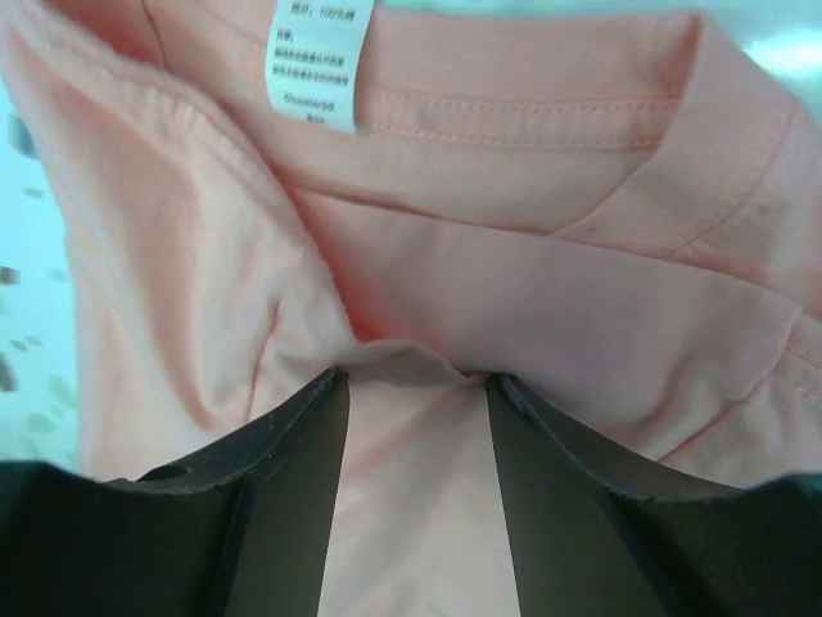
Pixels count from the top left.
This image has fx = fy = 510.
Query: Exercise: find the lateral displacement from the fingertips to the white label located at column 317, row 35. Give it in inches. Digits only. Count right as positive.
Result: -1.0
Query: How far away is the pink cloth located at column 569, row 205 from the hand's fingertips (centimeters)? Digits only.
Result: 6.4
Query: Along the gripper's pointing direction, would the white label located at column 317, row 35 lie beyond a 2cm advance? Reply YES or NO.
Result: YES
